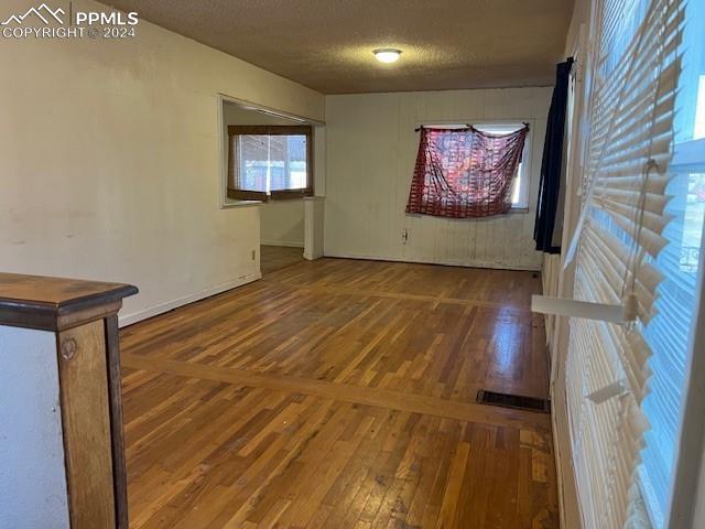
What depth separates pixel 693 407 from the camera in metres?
0.49

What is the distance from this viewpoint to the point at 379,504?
6.36 ft

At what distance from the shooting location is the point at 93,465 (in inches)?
42.4

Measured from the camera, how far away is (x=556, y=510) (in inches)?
75.1

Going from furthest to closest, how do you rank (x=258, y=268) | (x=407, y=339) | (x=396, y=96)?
(x=396, y=96) → (x=258, y=268) → (x=407, y=339)

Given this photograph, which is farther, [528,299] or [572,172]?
[528,299]

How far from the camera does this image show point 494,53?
194 inches

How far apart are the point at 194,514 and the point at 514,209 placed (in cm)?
587

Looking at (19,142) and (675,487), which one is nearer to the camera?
(675,487)

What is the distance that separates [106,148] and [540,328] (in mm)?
3557

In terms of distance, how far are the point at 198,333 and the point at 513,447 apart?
8.12ft

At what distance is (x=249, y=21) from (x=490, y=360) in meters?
3.05

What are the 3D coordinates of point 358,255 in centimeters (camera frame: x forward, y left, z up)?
(768, -9, 14)

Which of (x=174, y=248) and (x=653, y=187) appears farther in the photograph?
(x=174, y=248)

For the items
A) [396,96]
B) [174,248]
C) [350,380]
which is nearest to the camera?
[350,380]

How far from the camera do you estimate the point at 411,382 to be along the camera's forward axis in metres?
3.07

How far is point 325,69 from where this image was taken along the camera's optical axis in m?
5.81

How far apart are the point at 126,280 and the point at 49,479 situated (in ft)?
10.6

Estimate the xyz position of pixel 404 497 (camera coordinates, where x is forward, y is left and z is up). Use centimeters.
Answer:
(198, -20, -88)

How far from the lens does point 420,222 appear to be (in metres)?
7.30

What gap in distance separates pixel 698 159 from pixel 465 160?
258 inches

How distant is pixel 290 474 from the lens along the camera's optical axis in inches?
83.4

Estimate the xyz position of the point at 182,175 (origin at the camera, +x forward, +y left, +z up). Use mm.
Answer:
(4574, 1478, 770)
